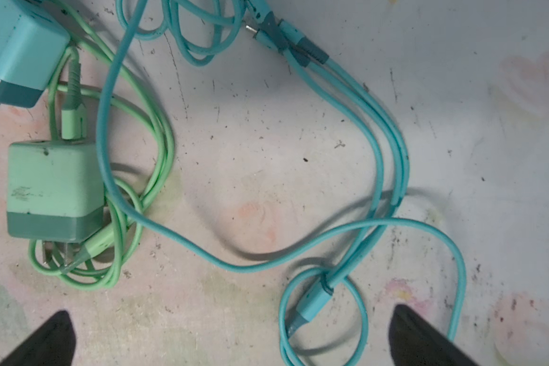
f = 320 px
<question>Which direction of camera yaw, right or left, would bring the teal charger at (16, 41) closer to the middle of the image?</question>
<answer>left</answer>
<question>In photo terms, if a rope tied to the green adapter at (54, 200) is pulled leftwards, does the green adapter move away from the centre or toward the centre?</question>
<answer>away from the centre</answer>
